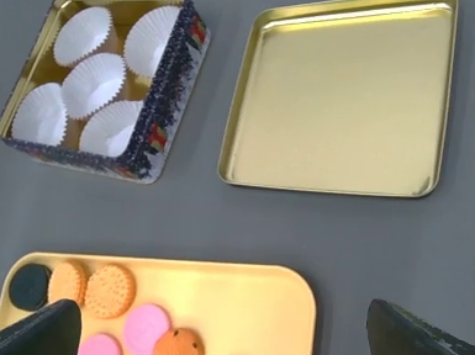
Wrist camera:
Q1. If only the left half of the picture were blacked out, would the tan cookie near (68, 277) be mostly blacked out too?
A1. yes

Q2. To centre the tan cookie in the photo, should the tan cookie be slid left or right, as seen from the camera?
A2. right

